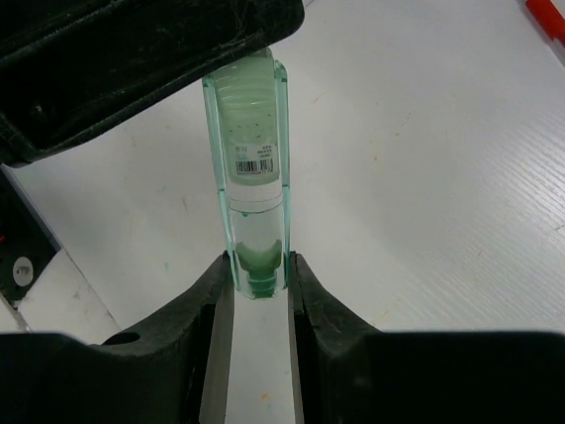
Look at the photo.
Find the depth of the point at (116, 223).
About 35.5 cm.
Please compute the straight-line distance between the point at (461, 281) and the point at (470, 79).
About 12.8 cm.
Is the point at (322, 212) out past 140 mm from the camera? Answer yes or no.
Yes.
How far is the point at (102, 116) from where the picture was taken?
About 10.3 cm.
